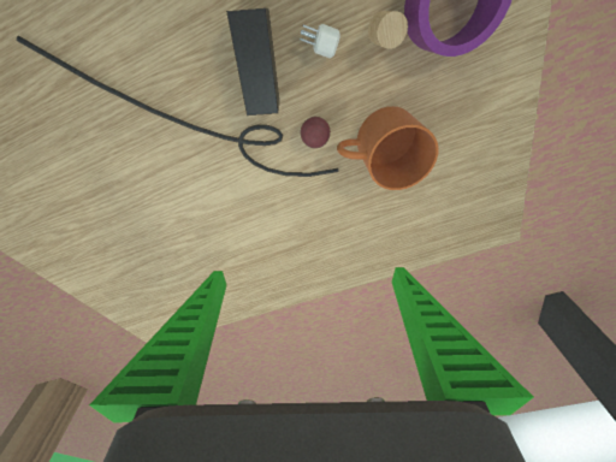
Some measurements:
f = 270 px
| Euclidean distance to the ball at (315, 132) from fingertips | 0.28 meters |
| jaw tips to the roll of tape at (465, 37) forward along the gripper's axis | 0.29 meters |
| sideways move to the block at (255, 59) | Left 0.05 meters |
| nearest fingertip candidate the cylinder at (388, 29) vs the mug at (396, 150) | The cylinder |
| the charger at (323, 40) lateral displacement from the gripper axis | Right 0.02 meters |
